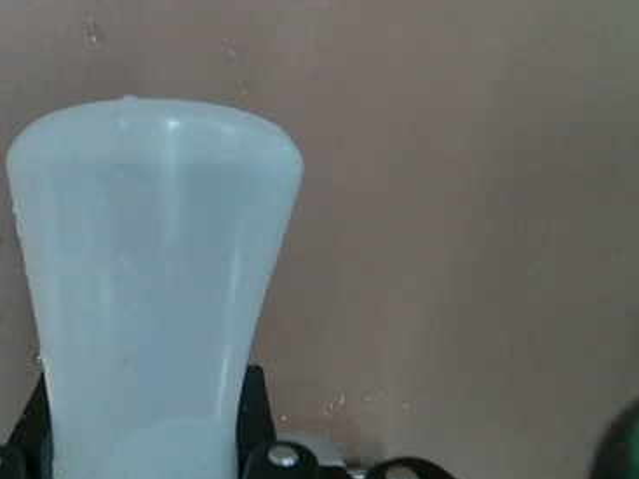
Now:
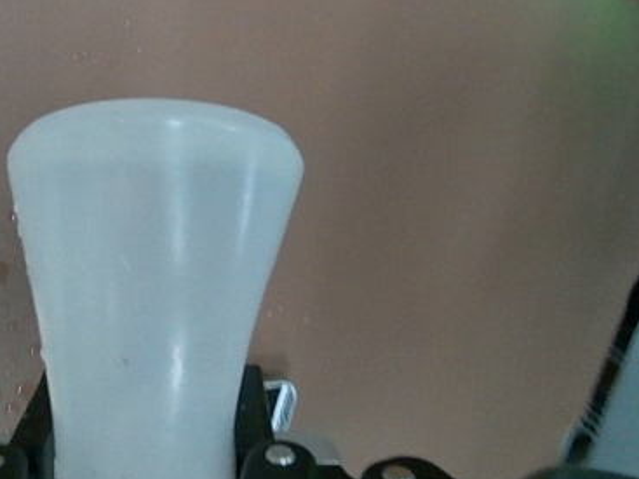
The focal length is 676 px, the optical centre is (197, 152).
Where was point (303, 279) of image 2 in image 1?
[408, 363]
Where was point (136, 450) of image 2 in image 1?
moved
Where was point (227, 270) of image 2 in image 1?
moved
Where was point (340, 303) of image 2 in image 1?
[445, 390]
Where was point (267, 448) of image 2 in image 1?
on the gripper
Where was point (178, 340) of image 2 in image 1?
moved
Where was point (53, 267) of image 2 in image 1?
moved
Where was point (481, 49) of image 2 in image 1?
[627, 123]
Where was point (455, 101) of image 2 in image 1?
[592, 179]
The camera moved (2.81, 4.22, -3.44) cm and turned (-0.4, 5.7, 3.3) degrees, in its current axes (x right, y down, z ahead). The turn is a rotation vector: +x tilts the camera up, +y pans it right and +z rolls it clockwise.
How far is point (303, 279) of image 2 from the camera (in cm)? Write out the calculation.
In image 1: (408, 363)
Lens distortion: small
Corrected for the turn = (408, 363) rotated by (0.4, -5.7, -3.3) degrees = (347, 342)
Shift in y = 342 - 279 = 63 px
Pixels from centre = 342 - 152 = 190 px
Depth = (focal length × move down - pixels from centre × move ahead) / shift = (676 × 4.22 - 190 × (-3.44)) / 63 = (2852.72 - (-653.6)) / 63 = 3506.32 / 63 = 55.7 cm
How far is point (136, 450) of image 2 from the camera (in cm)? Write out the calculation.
In image 1: it moved, so can't triangulate
Estimated depth ≈ 12.8 cm
